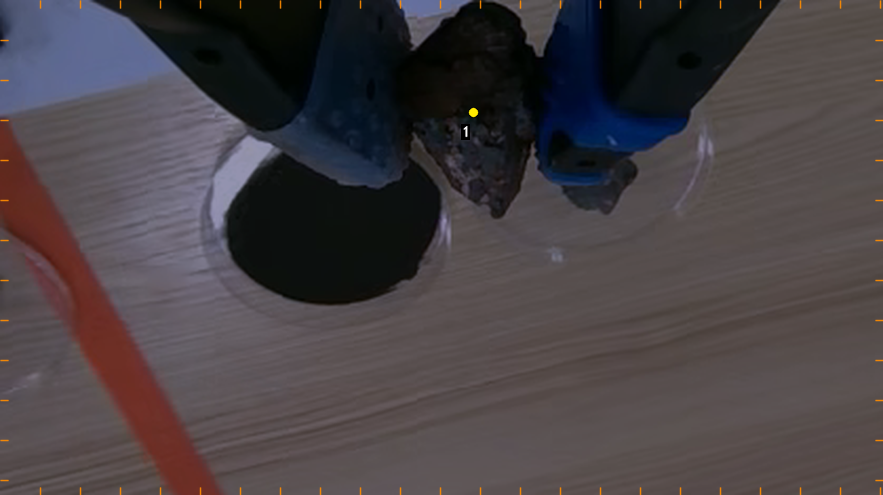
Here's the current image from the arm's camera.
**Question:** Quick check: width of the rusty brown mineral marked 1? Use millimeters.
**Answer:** 23 millimeters.

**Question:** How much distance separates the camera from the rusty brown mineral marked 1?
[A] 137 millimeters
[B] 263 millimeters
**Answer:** [A] 137 millimeters

